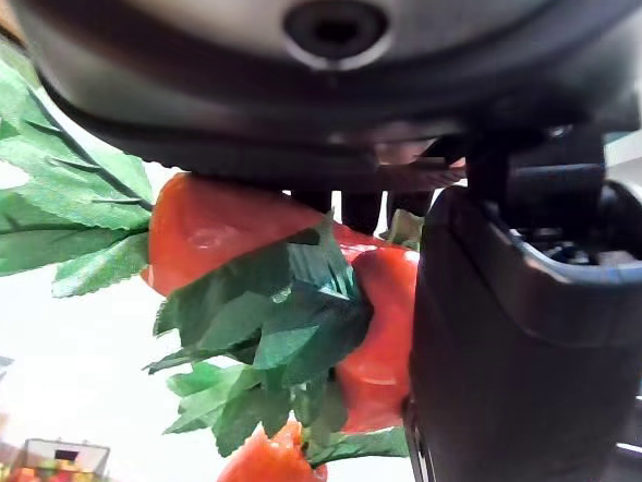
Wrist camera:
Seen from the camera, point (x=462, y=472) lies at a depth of 6 centimeters.
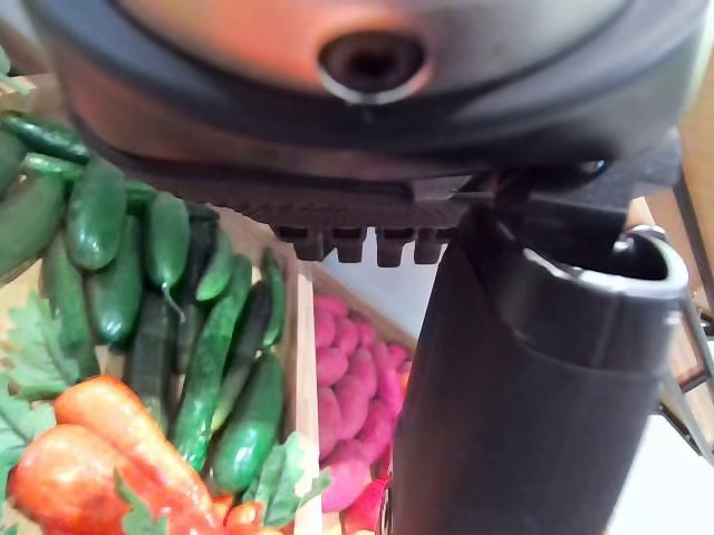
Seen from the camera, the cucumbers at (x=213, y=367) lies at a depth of 32 centimeters.
